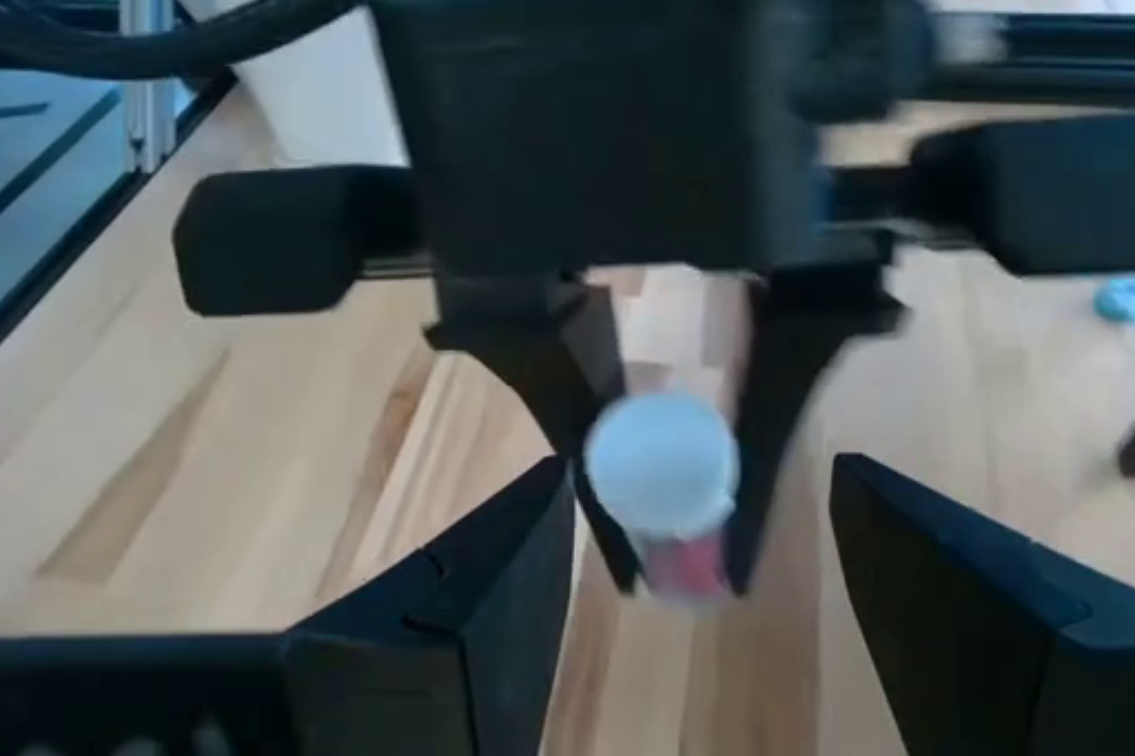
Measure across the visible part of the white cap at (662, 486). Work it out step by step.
Physical span ≈ 2.6 cm
Endpoints: (662, 393), (662, 537)
Span in pixels = 537 - 393 = 144 px
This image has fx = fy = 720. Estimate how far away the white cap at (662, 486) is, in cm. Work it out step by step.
Distance = focal length * physical span / span in pixels = 720 * 2.6 / 144 = 13.0 cm
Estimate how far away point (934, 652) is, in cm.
7.6
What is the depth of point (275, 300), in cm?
12.4
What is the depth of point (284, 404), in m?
0.325
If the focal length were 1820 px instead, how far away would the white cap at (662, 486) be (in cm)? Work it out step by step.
Distance = focal length * physical span / span in pixels = 1820 * 2.6 / 144 = 32.9 cm
